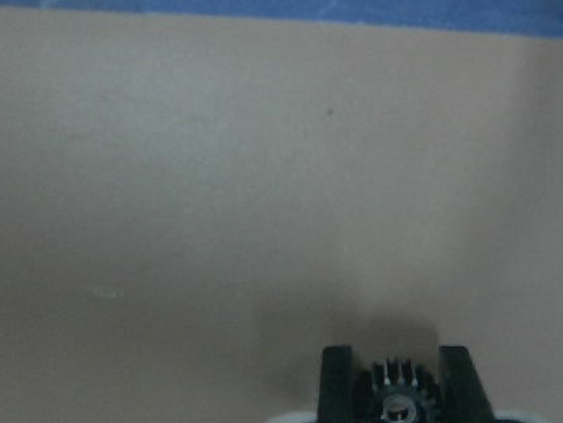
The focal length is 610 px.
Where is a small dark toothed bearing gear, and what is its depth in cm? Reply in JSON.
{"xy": [401, 402], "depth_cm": 14.9}
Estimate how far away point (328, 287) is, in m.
0.156
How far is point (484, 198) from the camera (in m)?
0.152
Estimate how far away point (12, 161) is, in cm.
14.8
